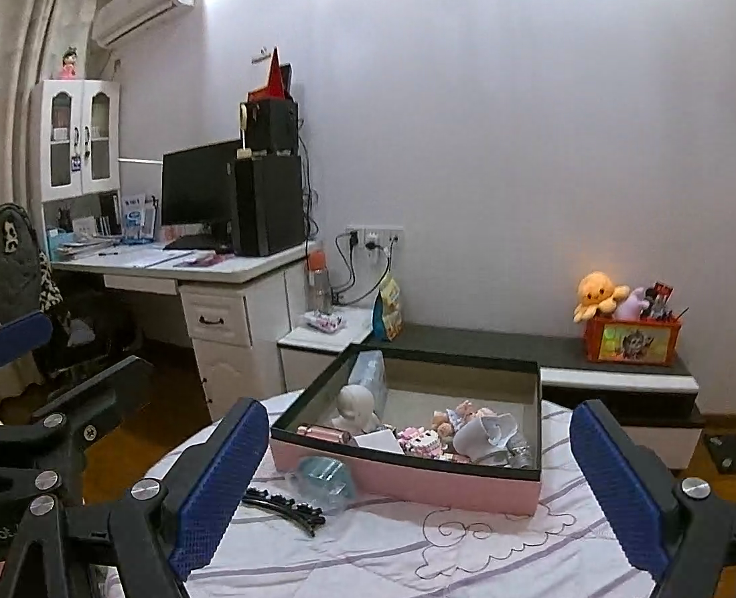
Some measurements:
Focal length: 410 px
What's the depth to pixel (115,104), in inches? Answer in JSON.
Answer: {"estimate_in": 76.9}
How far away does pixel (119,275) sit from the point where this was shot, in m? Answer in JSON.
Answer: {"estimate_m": 1.470}
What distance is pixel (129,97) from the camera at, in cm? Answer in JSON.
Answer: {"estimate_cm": 194.3}
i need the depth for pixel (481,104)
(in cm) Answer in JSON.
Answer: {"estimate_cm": 130.4}
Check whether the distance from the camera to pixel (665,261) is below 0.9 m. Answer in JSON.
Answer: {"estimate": false}
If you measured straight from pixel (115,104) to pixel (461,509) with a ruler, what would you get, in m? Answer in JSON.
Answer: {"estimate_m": 2.666}
